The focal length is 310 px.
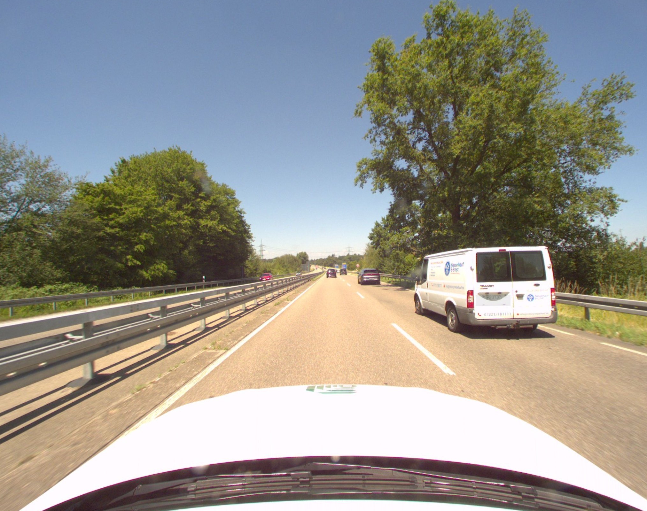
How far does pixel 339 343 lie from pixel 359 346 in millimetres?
461

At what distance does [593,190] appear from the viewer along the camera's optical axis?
16.9 metres

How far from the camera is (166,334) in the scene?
6.48m

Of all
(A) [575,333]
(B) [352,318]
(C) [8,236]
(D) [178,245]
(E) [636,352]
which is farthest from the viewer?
(D) [178,245]

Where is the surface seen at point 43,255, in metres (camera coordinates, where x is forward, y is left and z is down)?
(20.18, 17.95, 0.03)

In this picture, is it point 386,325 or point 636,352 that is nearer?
point 636,352

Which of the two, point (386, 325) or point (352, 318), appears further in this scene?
point (352, 318)

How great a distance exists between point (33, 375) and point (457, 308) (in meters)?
7.16

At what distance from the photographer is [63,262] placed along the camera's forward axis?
70.8ft

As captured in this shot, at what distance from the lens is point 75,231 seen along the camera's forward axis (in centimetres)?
2125

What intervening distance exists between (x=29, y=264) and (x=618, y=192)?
33.8m

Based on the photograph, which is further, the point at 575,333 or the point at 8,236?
the point at 8,236

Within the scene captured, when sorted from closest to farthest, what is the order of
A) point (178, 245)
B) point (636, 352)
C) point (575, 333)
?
point (636, 352) → point (575, 333) → point (178, 245)

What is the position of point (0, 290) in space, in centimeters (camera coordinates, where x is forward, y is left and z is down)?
(1657, 1702, 188)

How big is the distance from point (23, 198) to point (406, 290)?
26.3 metres

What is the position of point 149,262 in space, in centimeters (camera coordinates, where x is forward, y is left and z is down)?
(2718, 1512, 64)

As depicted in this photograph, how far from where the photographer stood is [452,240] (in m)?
20.7

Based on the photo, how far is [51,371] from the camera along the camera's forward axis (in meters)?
3.45

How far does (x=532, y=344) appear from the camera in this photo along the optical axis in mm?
5896

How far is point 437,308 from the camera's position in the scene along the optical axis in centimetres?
837

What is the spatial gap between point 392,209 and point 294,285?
1168 centimetres

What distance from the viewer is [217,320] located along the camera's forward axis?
32.5 ft

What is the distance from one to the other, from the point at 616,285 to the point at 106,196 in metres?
37.5
